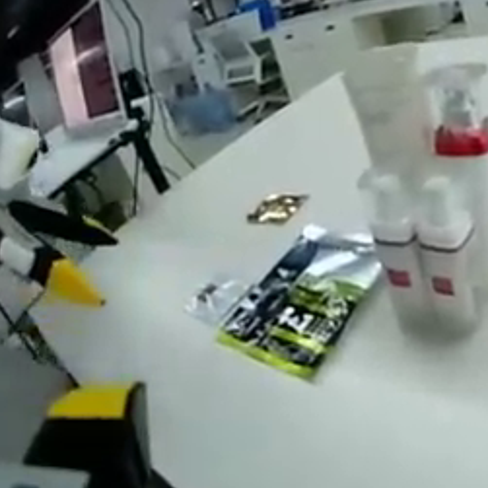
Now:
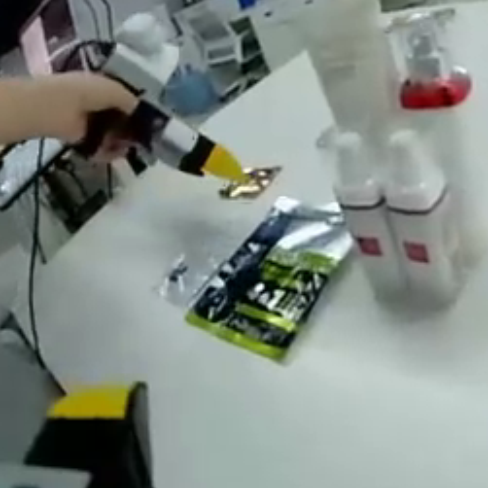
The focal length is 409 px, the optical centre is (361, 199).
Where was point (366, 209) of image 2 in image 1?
[399, 245]
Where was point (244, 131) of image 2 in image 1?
[270, 157]
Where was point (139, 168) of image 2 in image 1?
[162, 186]
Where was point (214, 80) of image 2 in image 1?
[232, 100]
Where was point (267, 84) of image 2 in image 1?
[291, 112]
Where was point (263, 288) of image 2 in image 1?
[293, 312]
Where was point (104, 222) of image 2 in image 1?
[128, 238]
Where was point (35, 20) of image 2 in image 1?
[66, 31]
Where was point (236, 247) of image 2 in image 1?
[265, 272]
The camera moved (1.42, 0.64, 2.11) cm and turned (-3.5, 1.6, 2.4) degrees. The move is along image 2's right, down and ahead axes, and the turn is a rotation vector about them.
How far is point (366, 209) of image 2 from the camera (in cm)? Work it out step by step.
Match in image 1: (399, 245)
Lens distortion: small
Without the rotation = (399, 245) rotated by (3.5, -1.6, -2.4) degrees = (389, 218)
Shift in x = 389 − 366 = 23 px
Pixels from centre = 389 − 361 = 28 px
Depth = (focal length × move right − pixels from centre × move ahead) / shift = (409 × 1.42 − 28 × 2.11) / 23 = (580.78 − 59.08) / 23 = 521.7 / 23 = 22.7 cm
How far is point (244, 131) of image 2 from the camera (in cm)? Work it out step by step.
Match in image 1: (270, 157)
Lens distortion: too large to triangulate
Estimated depth ≈ 62.9 cm
